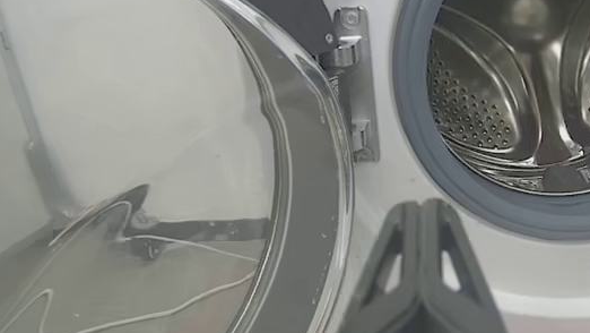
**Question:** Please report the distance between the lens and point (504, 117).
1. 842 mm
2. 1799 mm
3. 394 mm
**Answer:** 1

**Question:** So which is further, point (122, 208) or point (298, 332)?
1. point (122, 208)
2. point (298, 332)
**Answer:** 2

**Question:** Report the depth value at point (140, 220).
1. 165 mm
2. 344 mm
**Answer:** 2

